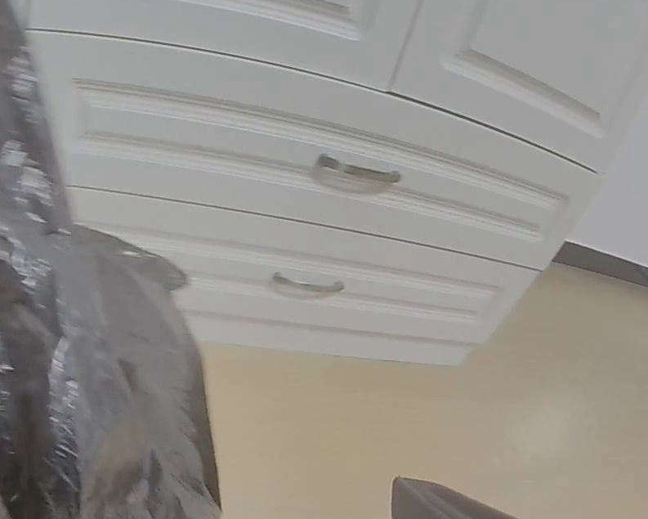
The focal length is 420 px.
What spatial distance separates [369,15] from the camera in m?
0.42

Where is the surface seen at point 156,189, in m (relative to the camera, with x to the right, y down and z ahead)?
(-0.194, -0.086, 0.473)

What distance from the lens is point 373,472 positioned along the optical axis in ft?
1.96

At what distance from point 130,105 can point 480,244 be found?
1.706 ft

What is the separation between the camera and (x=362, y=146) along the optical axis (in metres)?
0.51

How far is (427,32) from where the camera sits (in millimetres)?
445

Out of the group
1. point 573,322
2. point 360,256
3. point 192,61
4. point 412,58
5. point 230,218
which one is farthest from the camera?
point 573,322

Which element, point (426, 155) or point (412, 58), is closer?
point (412, 58)

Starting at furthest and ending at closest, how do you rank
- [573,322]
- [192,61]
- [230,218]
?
[573,322] > [230,218] > [192,61]

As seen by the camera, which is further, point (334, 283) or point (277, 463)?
point (334, 283)

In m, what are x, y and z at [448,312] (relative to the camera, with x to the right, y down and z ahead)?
(0.213, 0.087, 0.736)

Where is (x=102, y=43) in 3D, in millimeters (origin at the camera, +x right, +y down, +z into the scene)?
(-208, -223, 359)

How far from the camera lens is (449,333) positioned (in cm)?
77.7

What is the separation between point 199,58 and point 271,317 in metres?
0.39

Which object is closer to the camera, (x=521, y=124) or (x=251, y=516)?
(x=251, y=516)

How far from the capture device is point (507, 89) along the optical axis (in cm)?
50.9

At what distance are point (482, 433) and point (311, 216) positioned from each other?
514mm

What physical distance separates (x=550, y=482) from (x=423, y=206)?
22.08 inches

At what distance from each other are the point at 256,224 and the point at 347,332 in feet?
0.89

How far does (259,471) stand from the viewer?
52.6cm

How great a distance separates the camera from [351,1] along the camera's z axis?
15.99 inches

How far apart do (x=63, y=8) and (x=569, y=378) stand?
121.4cm

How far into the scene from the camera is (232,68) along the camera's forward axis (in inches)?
16.31
